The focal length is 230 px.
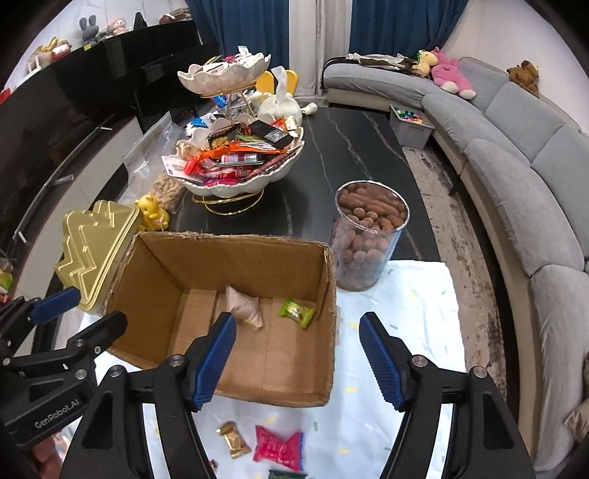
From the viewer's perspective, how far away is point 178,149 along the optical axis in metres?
0.408

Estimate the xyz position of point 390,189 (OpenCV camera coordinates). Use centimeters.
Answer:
(12.8, -8.8, 28.8)

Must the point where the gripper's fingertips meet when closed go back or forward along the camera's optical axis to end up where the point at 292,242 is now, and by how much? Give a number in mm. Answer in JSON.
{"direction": "forward", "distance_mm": 92}

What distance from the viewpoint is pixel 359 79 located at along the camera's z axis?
1219 mm

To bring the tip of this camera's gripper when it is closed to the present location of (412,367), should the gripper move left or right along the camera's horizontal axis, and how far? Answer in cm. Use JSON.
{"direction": "right", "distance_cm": 4.3}

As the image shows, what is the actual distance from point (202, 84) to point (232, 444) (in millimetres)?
587

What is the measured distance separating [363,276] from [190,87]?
0.473 metres

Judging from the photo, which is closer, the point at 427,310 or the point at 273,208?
the point at 427,310

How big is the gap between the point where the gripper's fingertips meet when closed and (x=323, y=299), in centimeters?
12.0

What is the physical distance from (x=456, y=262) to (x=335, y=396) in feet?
2.895

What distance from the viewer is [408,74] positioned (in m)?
1.288

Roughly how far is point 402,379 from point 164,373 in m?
0.089

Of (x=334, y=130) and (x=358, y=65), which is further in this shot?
(x=358, y=65)

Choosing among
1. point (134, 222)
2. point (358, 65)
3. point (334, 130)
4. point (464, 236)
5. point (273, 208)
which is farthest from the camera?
point (358, 65)

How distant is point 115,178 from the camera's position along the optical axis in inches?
40.99

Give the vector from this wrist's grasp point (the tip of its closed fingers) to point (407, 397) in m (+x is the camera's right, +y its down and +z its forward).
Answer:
(0.038, 0.014, -0.068)

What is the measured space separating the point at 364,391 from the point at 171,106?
218.3cm

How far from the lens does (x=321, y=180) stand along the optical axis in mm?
504

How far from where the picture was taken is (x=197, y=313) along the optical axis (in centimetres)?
32.1

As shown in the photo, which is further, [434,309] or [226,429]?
[434,309]

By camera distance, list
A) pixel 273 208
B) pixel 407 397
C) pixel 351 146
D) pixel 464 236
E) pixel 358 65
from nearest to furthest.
pixel 407 397 < pixel 273 208 < pixel 351 146 < pixel 464 236 < pixel 358 65

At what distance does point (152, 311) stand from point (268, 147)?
334mm

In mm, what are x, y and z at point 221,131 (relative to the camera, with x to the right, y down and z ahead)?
(-174, -277, 441)

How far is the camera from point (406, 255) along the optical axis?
0.393 meters

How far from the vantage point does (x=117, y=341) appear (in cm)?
18.3

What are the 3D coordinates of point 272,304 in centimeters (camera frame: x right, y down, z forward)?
(-3.7, 7.4, 32.7)

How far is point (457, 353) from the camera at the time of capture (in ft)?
0.916
